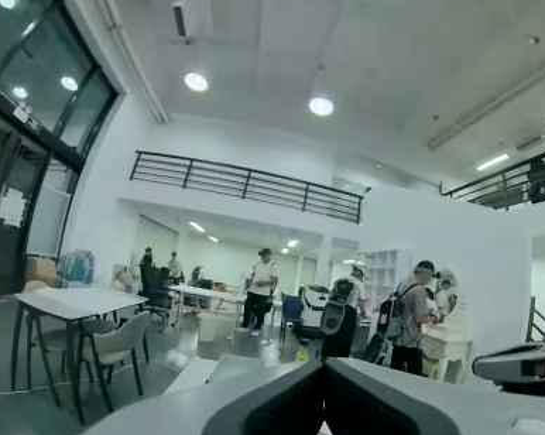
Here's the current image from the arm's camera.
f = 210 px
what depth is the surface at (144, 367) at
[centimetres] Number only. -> 190.9
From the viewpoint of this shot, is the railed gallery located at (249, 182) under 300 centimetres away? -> No.
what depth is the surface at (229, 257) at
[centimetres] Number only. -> 897.3
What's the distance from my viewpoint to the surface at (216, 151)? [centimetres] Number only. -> 584.1
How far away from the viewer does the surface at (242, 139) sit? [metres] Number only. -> 5.995
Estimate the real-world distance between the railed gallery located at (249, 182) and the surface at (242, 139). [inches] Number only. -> 53.5
